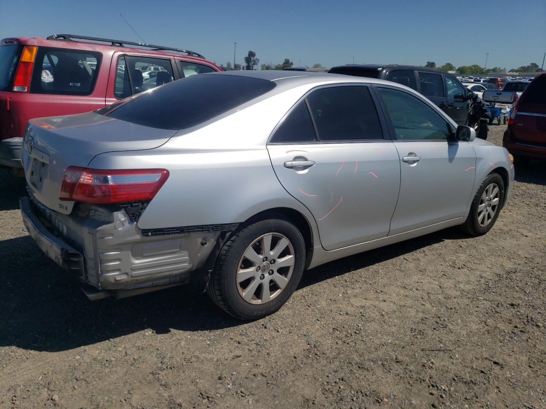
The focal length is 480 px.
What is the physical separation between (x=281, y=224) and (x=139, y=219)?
97 cm

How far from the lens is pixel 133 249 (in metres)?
2.65

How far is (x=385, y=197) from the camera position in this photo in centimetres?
387

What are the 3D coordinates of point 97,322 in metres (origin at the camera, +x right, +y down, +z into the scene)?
(-1.18, 0.79, 3.18)

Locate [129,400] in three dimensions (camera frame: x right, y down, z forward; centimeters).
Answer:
(-75, 102, 247)

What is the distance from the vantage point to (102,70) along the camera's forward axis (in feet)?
19.1

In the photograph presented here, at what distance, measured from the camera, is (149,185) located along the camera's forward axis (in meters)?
2.62

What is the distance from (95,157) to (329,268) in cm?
243

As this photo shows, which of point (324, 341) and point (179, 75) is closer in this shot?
point (324, 341)

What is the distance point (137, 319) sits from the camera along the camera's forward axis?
3.27m

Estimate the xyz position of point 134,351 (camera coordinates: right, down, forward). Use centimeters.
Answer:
(-84, 90, 290)

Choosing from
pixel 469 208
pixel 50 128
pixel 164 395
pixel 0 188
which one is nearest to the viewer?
pixel 164 395

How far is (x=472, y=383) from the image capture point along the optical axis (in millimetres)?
2773

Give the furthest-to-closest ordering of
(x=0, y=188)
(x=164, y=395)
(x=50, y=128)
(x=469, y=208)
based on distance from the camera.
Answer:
(x=0, y=188)
(x=469, y=208)
(x=50, y=128)
(x=164, y=395)

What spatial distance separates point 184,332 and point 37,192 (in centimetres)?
132

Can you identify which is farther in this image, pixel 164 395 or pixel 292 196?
pixel 292 196

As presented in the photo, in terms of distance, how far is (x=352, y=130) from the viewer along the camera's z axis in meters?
3.76

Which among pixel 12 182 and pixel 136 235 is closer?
pixel 136 235

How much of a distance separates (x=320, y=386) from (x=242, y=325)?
0.79 m

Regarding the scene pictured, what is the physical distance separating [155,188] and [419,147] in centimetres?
249

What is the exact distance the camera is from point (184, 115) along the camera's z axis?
3168 mm

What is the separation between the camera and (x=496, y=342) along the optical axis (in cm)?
322

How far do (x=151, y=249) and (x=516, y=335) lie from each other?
256cm
